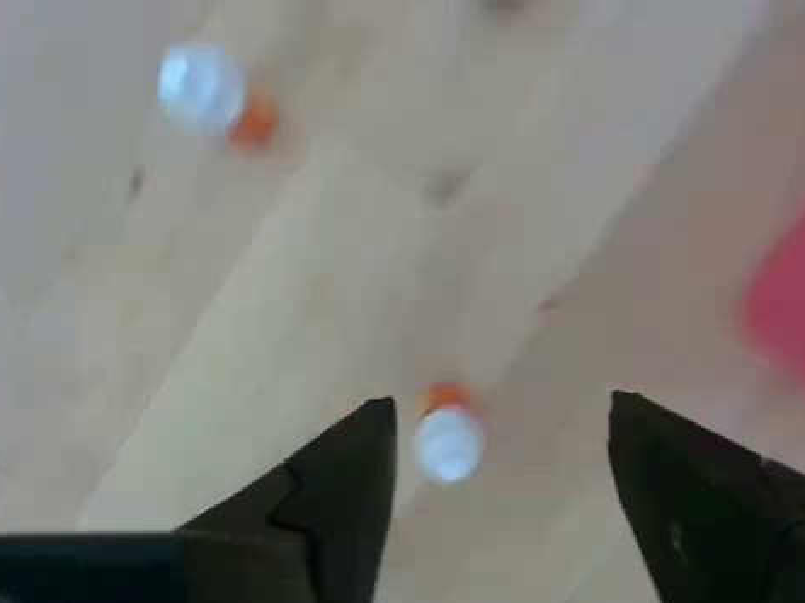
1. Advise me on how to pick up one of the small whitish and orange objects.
Center the gripper's fingers around it and close them gently so it doesn't slip or roll away.
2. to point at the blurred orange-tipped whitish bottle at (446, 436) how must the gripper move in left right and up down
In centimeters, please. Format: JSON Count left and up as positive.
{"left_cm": 1.0, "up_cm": -2.7}
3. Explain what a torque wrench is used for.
A torque wrench is used to tighten a bolt or nut to a specific torque.
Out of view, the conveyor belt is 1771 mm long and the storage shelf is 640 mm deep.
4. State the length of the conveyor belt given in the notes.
1771 mm
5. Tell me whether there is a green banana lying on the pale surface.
No, there is no green banana on the surface.
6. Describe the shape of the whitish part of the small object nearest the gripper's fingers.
Roughly round
